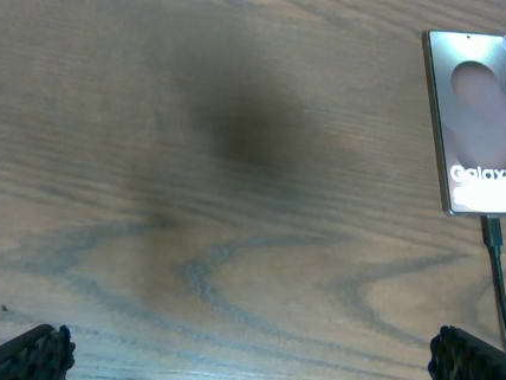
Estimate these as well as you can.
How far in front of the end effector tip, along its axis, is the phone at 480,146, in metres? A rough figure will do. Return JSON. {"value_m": 0.23}
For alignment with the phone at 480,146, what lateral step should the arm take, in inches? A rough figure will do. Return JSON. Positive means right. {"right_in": 7}
